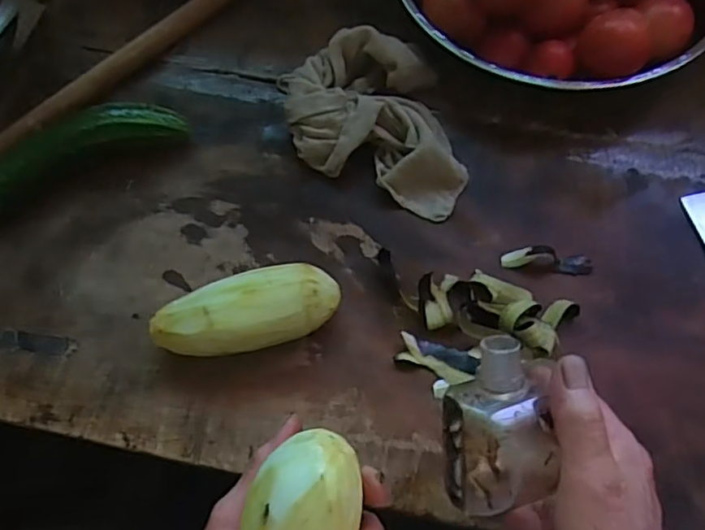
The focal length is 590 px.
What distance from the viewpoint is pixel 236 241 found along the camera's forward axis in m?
0.452

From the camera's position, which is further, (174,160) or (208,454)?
(174,160)

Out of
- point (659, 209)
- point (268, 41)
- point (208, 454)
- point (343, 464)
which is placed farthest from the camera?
point (268, 41)

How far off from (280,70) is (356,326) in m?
0.248

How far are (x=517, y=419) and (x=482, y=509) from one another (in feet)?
0.157

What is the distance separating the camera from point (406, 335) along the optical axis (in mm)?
414

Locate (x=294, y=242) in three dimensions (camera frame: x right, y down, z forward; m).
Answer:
(-0.045, -0.017, 0.454)

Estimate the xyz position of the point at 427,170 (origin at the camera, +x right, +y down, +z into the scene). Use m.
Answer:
(0.059, -0.074, 0.460)

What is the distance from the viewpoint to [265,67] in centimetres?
52.6

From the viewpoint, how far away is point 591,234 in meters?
0.453

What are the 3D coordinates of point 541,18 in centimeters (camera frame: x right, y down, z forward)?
(14.9, -19.4, 46.5)

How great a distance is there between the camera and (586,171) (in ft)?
1.563

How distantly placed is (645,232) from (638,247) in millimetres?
15

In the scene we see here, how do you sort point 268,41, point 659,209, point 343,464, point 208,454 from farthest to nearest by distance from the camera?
point 268,41 → point 659,209 → point 208,454 → point 343,464

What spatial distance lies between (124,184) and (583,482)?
39.2 centimetres

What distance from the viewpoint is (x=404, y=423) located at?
1.295 feet

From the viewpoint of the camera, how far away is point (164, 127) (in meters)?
0.467

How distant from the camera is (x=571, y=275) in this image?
0.439m

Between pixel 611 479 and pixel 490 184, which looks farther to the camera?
pixel 490 184

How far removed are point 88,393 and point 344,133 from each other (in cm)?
26.5

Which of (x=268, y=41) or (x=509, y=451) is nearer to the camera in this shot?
(x=509, y=451)

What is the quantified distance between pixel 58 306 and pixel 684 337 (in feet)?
1.486

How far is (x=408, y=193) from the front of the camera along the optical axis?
0.462m
